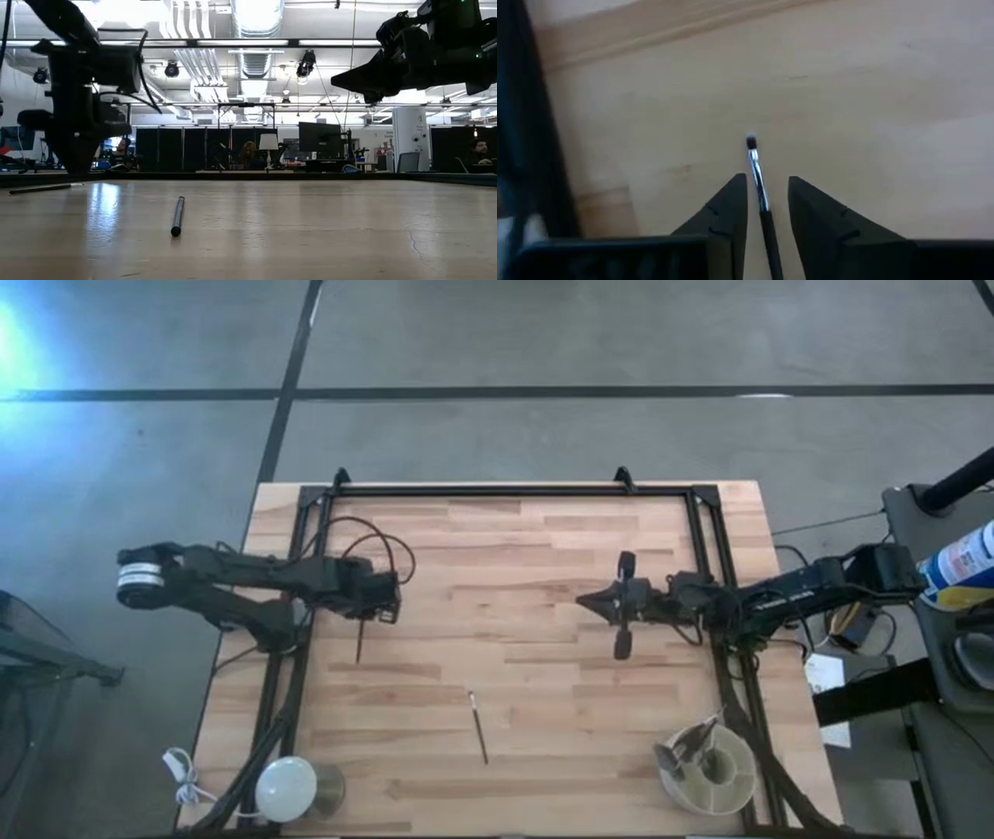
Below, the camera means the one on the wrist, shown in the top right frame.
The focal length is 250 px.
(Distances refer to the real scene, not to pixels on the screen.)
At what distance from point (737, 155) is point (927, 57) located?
0.344 ft

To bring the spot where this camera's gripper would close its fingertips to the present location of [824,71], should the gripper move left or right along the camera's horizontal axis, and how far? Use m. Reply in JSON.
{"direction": "right", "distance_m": 0.029}

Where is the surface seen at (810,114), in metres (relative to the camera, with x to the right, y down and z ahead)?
(0.032, -0.014, 0.128)

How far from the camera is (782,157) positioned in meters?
0.13

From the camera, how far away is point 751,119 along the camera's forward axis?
0.431 ft

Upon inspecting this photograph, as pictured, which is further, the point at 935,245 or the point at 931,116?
the point at 931,116

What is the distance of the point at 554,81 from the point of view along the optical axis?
0.14 metres

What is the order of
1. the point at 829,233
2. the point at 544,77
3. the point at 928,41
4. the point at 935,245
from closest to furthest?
the point at 935,245, the point at 829,233, the point at 928,41, the point at 544,77

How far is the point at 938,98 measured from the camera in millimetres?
122

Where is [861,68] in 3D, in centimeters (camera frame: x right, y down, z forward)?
(5.6, -3.6, 12.4)

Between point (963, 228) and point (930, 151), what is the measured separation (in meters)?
0.04

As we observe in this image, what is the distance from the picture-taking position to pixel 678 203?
140mm

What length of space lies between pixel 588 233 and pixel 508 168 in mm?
54

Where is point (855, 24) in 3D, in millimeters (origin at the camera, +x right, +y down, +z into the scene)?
(53, -57, 122)

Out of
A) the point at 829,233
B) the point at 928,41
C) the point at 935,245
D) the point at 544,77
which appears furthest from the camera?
the point at 544,77

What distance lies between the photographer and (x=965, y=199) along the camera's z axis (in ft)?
0.41

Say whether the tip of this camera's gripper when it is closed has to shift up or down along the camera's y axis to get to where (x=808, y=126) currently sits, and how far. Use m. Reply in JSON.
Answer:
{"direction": "up", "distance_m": 0.027}

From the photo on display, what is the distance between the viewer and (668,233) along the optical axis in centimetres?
14.2

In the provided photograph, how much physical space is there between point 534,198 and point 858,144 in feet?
0.56

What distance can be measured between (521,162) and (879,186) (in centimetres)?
18.4

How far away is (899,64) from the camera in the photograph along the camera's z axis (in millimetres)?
122

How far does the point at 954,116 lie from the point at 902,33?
4.8 cm

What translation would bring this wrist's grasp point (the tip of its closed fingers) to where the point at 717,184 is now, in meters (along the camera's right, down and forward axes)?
(-0.026, 0.003, 0.027)

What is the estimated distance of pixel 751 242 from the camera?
0.14 metres

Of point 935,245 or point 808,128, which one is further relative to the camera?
point 808,128

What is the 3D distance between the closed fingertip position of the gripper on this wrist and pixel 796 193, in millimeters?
22
